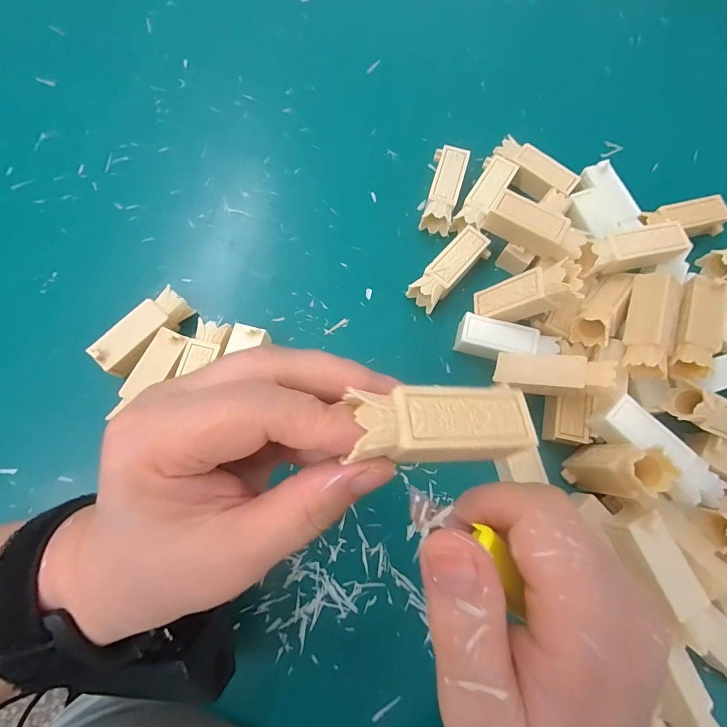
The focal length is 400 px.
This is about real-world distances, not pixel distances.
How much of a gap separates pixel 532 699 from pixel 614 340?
200 millimetres

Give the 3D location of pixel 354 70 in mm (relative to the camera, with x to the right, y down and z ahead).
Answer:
(-8, -240, 331)

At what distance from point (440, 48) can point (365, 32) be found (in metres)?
0.066

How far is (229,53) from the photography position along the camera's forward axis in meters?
0.331

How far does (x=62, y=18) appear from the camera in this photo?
1.112 feet

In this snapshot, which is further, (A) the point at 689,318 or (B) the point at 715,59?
(B) the point at 715,59

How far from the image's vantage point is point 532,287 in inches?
9.07

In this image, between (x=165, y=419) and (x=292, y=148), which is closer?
(x=165, y=419)

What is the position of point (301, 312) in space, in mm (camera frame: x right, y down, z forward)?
(-42, -34, 270)

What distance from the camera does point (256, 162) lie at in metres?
0.299

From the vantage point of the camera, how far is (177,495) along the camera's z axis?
0.374 feet

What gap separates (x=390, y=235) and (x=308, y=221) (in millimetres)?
60

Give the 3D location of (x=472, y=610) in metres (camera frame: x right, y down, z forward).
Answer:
(0.029, 0.065, 0.106)

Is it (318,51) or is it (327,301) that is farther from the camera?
(318,51)

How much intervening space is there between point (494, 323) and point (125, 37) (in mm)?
377

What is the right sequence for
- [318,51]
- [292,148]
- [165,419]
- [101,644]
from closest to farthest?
[165,419], [101,644], [292,148], [318,51]

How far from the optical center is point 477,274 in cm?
28.1

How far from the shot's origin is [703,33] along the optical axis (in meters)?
0.348

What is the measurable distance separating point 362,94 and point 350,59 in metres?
0.037

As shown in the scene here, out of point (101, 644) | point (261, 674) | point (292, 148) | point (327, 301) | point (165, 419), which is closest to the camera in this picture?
point (165, 419)

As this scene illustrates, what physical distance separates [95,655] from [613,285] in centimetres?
31.6

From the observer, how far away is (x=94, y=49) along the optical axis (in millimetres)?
328

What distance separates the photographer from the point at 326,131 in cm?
31.3
